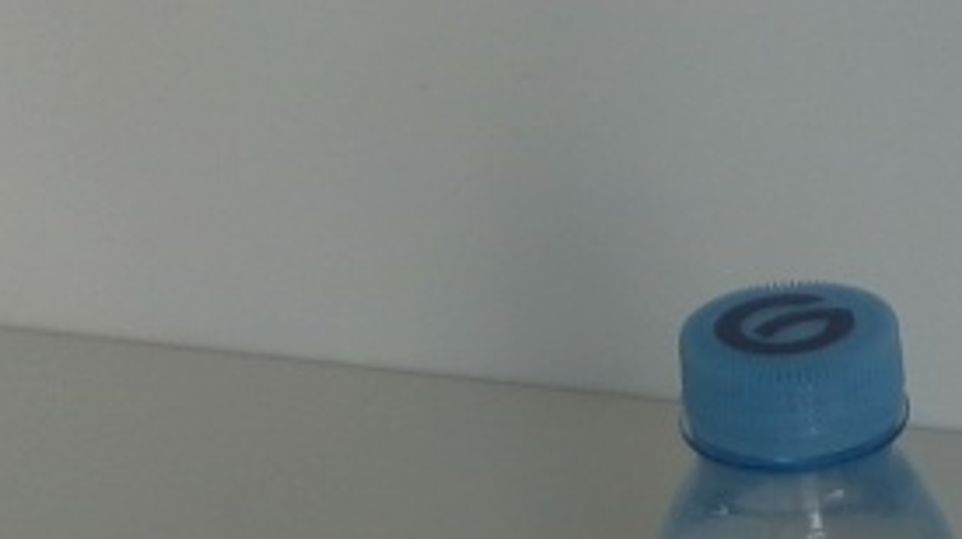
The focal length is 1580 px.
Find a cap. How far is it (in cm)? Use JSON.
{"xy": [788, 348], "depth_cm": 21.1}
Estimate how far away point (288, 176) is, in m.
0.54
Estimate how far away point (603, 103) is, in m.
0.48
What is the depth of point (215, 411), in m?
0.58
